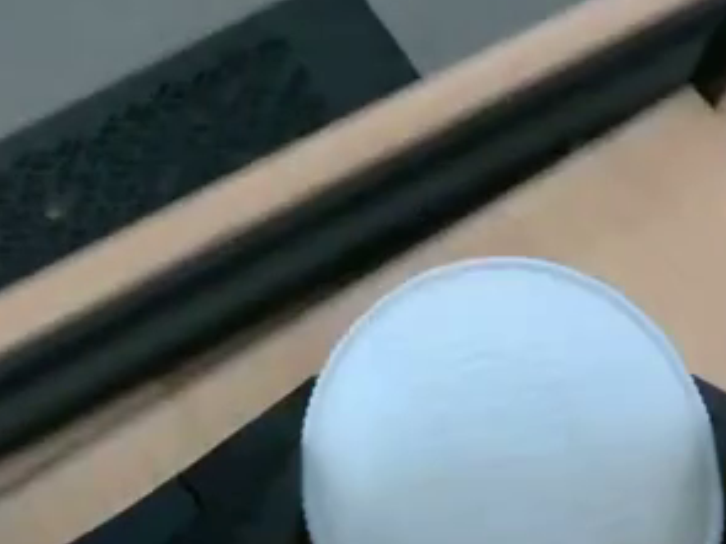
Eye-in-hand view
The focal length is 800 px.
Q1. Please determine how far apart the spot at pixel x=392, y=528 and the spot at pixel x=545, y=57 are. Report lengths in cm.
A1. I'd say 19.1 centimeters.

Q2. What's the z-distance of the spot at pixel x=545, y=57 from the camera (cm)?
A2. Estimated at 23.8 centimeters.

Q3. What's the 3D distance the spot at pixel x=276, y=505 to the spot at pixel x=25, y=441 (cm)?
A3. approx 14.2 centimeters

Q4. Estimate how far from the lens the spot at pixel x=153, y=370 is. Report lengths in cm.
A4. It's 19.6 centimeters away.

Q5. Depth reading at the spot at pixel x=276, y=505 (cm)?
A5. Estimated at 7.8 centimeters.

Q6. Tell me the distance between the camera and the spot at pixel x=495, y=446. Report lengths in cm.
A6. I'd estimate 8.0 centimeters.

